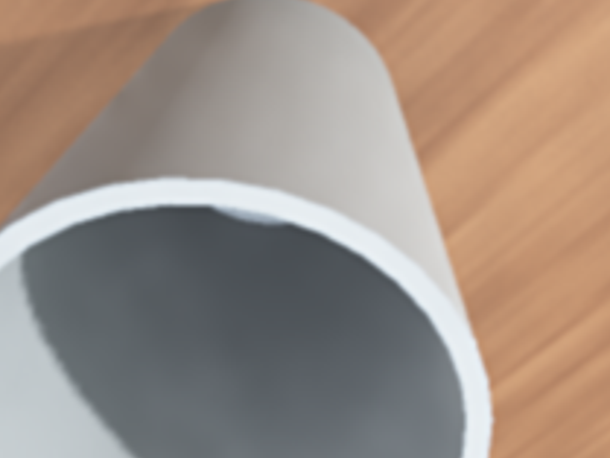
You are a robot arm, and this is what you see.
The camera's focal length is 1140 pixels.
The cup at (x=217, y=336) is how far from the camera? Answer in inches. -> 8.1 inches
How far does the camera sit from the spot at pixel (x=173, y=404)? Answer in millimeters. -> 189 millimeters
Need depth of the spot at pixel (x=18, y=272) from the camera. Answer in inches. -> 6.4 inches
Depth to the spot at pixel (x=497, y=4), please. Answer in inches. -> 8.3 inches
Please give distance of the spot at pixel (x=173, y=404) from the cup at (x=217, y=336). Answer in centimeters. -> 1.9 centimeters
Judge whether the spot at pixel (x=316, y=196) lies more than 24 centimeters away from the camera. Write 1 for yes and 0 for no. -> 0
